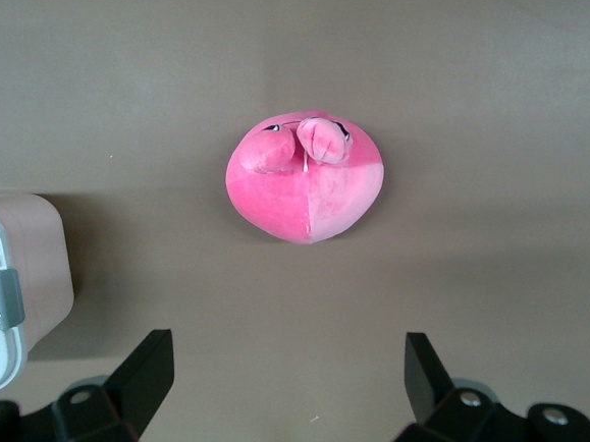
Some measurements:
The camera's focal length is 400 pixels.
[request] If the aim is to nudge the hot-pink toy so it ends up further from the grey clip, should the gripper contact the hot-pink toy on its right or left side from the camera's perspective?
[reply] left
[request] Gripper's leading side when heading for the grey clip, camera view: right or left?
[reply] left
